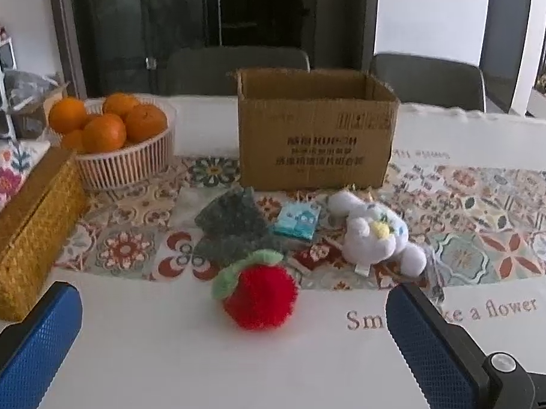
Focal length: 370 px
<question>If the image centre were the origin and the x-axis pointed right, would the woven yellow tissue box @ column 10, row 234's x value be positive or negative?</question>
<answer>negative</answer>
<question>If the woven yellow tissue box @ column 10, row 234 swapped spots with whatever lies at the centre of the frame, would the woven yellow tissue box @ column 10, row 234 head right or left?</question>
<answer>right</answer>
